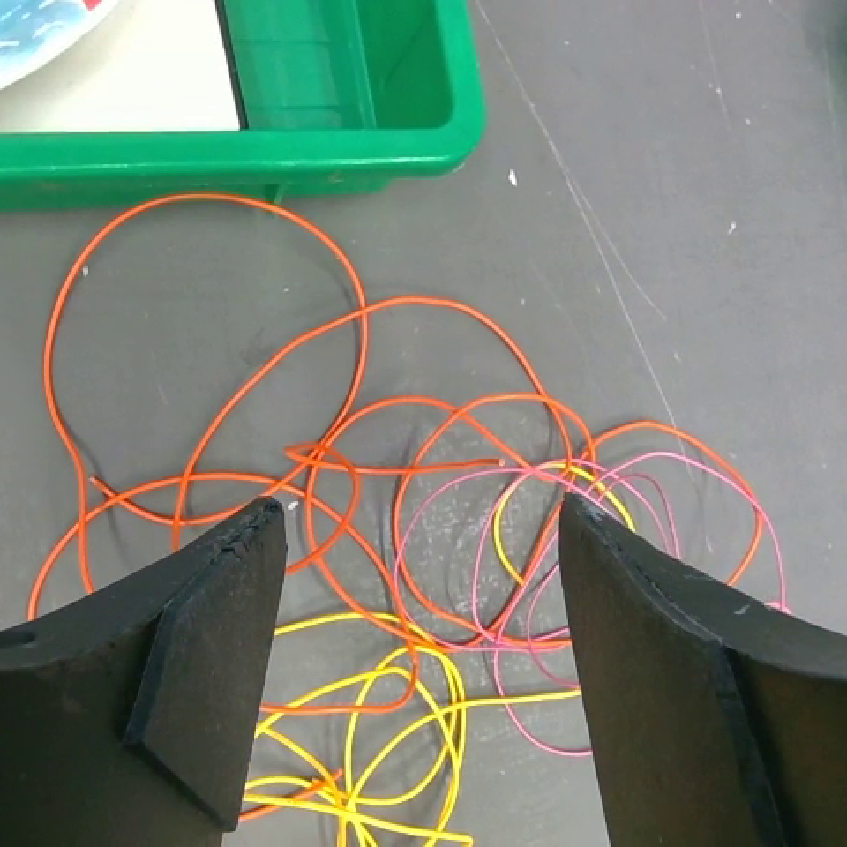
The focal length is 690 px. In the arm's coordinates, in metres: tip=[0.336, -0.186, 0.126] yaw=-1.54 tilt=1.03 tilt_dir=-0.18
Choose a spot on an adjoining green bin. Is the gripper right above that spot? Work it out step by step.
Adjoining green bin: pixel (360, 89)
Where the gripper would land: (323, 512)
Gap right in the image ≈ 0.010 m
Gap up in the image ≈ 0.161 m
Image right, in the arm's axes = (cos(yaw), sin(yaw)) = (cos(-1.54), sin(-1.54)) = (0.031, -1.000)
Image up, in the arm's axes = (-sin(yaw), cos(yaw)) = (1.000, 0.031)
Move = gap right × image right + gap up × image up = 0.010 × (0.031, -1.000) + 0.161 × (1.000, 0.031) = (0.161, -0.005) m
Target = tip + move = (0.336, -0.186) + (0.161, -0.005) = (0.497, -0.191) m
Length of the move = √(0.161² + (-0.005)²) = 0.161 m
Lined up (within 0.02 m)? 0.161 ≥ 0.02, so no
